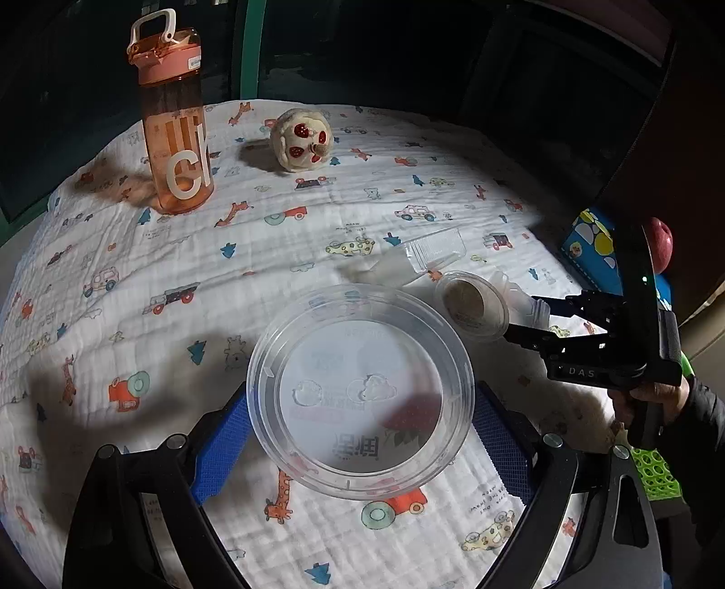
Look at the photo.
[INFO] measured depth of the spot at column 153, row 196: 27 cm
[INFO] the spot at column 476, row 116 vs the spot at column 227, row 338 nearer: The spot at column 227, row 338
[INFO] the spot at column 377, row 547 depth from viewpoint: 13 cm
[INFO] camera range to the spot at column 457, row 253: 24 cm
